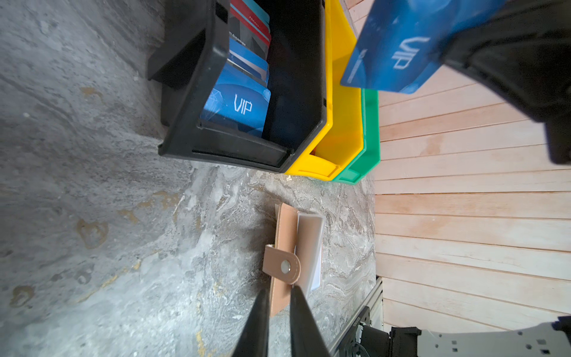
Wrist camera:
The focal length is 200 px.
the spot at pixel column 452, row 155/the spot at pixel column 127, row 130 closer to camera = The spot at pixel column 127, row 130
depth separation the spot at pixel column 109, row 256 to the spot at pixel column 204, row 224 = 5.0 centimeters
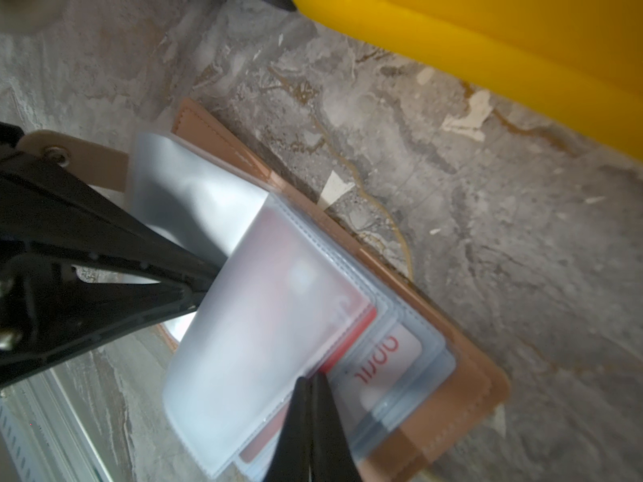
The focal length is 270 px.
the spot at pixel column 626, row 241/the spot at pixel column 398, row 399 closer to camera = The spot at pixel column 626, row 241
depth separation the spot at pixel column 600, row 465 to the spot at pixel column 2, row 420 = 17.7 centimeters
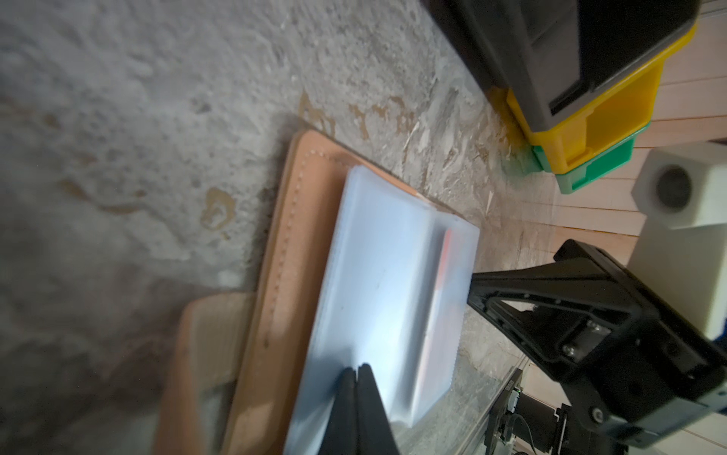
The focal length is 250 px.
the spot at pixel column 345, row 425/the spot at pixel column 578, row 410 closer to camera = The spot at pixel column 345, row 425
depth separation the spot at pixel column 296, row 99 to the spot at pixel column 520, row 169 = 18.3 centimeters
